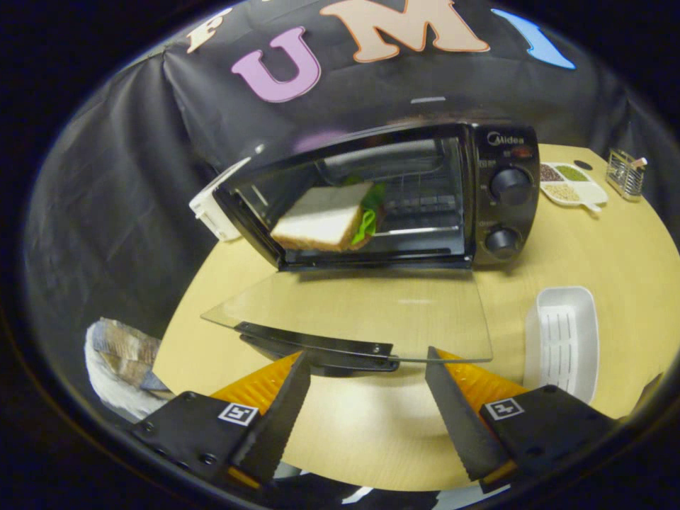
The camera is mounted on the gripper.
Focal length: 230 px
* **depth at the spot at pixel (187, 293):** 19 inches.
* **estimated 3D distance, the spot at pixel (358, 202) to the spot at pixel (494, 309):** 8 inches.
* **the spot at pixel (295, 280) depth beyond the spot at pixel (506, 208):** 8 inches.
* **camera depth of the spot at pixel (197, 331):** 15 inches.
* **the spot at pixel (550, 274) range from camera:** 7 inches.
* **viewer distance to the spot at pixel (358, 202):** 9 inches.
